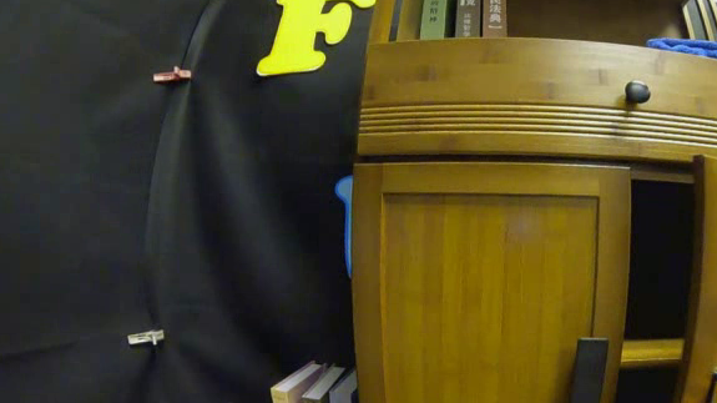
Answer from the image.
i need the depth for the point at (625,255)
approximately 31.8 cm
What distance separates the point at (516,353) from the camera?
approximately 34.9 cm
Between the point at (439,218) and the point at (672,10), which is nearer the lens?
the point at (439,218)
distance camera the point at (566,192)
approximately 34.4 cm
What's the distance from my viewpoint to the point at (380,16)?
approximately 46.7 cm
